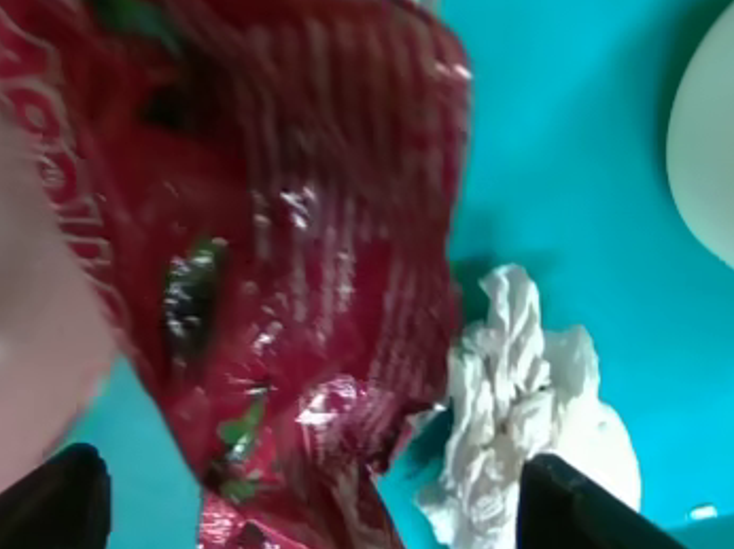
the crumpled red-and-silver foil wrapper located at 270,217 distance from viewpoint (millimetres) ... 73
TCP line-up move for the crumpled red-and-silver foil wrapper located at 270,217 (millimetres; use signs: + is left and up) ... (4, 42)
